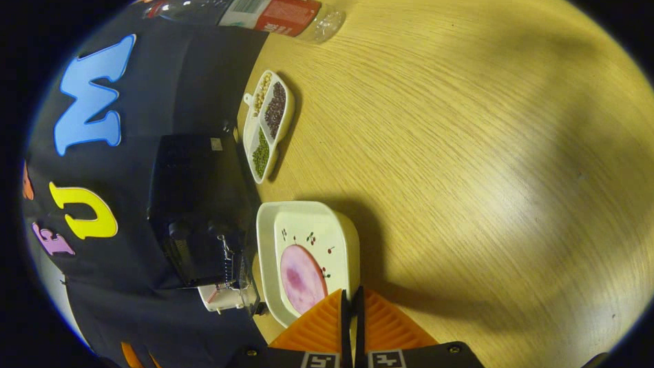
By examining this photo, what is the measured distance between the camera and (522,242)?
68 millimetres

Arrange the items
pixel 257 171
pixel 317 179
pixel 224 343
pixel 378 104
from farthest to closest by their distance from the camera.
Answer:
pixel 224 343
pixel 257 171
pixel 317 179
pixel 378 104

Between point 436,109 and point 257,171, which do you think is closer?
point 436,109

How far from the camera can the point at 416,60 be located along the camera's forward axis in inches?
4.36

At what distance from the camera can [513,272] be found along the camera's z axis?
7.0 centimetres

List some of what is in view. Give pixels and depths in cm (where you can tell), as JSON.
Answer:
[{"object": "pink ham slice", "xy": [302, 278], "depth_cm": 19.4}, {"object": "oven", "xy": [193, 217], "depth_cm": 28.5}, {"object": "red label", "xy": [270, 11]}, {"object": "wooden table", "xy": [471, 154], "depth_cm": 9.2}, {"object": "white square plate", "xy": [312, 230], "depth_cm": 18.7}]

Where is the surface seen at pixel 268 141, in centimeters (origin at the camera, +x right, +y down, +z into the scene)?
(-7.3, -6.0, 26.2)

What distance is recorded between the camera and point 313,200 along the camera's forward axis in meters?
0.215

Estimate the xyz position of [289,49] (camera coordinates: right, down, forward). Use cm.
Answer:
(-5.8, -21.7, 25.4)

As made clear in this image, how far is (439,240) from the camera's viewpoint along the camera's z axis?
0.108 m

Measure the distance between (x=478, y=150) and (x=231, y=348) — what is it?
1.462 metres

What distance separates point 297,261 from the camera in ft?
0.666

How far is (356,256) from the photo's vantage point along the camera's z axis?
0.135 m

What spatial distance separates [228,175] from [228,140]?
0.118 m

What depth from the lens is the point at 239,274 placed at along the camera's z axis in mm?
444

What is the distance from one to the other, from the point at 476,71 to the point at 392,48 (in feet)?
0.221

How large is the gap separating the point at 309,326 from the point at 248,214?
286 mm

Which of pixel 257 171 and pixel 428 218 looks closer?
pixel 428 218
